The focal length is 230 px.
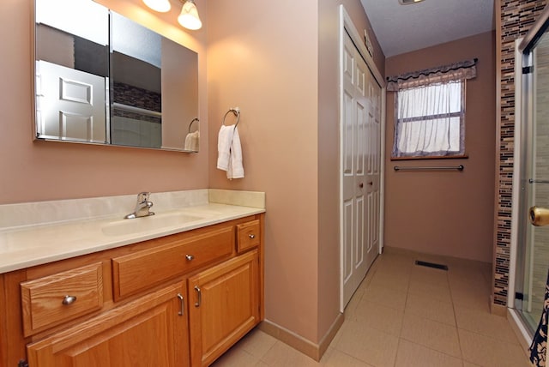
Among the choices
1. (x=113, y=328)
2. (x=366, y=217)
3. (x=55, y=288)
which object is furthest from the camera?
(x=366, y=217)

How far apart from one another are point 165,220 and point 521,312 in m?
2.33

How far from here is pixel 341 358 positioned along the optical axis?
50.5 inches

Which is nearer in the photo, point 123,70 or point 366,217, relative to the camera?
point 123,70

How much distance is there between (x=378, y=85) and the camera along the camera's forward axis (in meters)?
2.67

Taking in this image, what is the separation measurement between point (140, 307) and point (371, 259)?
2276 mm

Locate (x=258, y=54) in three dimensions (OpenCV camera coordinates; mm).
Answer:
(-99, -805, 1440)

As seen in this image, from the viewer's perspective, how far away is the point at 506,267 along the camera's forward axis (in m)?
1.62

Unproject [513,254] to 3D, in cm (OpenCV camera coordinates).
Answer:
(158, 47, 153)

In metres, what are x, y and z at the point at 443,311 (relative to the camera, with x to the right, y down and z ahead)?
(1.25, 0.95, 1.71)

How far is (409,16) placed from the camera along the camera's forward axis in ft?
7.02

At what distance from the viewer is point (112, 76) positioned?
1235 mm

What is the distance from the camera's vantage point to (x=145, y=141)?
4.53 feet

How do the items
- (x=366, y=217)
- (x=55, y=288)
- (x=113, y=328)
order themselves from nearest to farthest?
1. (x=55, y=288)
2. (x=113, y=328)
3. (x=366, y=217)

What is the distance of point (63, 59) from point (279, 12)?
1128 mm

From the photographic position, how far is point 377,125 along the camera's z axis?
2607 millimetres

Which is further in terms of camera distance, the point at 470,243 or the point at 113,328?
the point at 470,243

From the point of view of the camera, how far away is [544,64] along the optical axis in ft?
4.55

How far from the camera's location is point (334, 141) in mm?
1445

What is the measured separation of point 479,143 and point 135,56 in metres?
3.19

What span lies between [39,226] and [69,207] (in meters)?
0.13

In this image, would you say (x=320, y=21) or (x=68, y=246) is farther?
(x=320, y=21)

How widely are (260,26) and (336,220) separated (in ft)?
4.31
